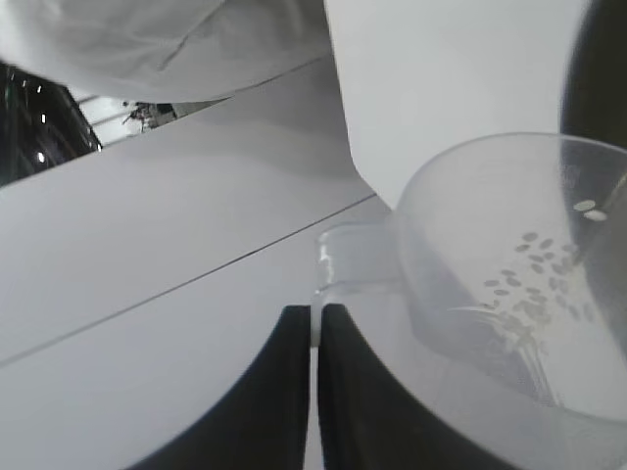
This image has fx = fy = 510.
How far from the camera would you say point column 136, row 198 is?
644mm
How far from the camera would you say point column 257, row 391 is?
81mm
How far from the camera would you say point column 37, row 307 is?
575mm
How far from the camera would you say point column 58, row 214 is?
621mm
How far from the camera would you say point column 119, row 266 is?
605mm
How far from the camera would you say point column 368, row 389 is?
81mm
